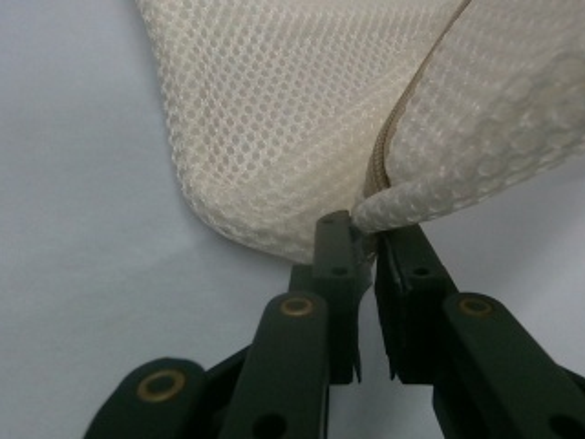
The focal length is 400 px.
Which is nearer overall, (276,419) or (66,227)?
(276,419)

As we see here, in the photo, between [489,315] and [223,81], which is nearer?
[489,315]

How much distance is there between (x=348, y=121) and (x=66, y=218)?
0.09 m

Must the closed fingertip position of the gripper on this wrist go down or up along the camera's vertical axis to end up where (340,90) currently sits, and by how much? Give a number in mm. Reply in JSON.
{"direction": "up", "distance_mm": 54}

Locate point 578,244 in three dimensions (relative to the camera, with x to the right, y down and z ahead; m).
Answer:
(0.117, 0.010, 0.151)

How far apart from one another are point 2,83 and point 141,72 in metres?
0.04

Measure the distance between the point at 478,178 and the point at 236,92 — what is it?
8.6cm

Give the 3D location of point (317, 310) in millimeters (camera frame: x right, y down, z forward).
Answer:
(4, 15, 68)

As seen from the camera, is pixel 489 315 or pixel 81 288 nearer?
pixel 489 315

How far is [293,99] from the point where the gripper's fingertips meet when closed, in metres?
0.06

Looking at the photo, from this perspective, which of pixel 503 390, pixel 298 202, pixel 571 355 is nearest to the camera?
pixel 503 390

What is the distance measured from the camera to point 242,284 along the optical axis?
113 mm

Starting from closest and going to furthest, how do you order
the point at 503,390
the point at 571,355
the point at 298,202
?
the point at 503,390 < the point at 298,202 < the point at 571,355

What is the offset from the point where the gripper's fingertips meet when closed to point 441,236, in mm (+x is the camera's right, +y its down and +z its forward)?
(35, -1, 28)

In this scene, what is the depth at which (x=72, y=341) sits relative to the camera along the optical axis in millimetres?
108

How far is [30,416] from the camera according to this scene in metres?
0.10

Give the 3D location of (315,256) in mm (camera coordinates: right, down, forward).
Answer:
(5, 8, 83)

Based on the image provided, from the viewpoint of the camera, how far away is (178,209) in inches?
4.69

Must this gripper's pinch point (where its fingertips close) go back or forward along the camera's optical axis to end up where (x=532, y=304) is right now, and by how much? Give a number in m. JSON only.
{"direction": "forward", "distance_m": 0.025}

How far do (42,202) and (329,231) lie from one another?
0.09m

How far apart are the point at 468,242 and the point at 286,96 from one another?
0.08m

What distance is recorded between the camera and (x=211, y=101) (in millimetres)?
124

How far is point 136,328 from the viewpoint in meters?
0.11

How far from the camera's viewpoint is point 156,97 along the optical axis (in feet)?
0.42

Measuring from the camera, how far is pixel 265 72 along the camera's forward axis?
0.440ft

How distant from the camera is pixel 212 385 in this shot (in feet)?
0.20
